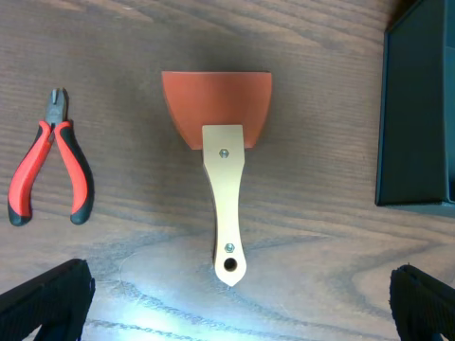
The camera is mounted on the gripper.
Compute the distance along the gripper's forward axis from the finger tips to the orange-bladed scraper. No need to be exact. In the gripper's forward direction, the gap from the tips to the orange-bladed scraper measures 0.19 m.
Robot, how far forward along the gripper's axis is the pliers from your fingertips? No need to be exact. The gripper's remaining advance to be level with the pliers is 0.16 m.
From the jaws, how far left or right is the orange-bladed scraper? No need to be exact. The TCP must translate sideways to align with the orange-bladed scraper, by 0.02 m to the left.
